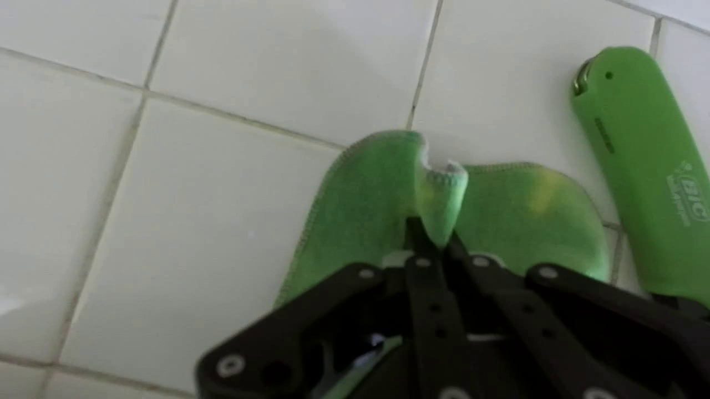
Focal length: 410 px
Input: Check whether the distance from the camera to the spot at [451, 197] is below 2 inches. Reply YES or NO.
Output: NO.
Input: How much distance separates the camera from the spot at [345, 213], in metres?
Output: Roughly 0.163 metres.
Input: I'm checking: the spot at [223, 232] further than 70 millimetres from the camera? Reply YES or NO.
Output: YES.
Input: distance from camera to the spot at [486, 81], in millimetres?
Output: Roughly 190 millimetres.
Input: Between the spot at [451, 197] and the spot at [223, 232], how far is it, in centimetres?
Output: Roughly 9.2 centimetres.
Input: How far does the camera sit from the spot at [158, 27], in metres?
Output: Roughly 0.171 metres.
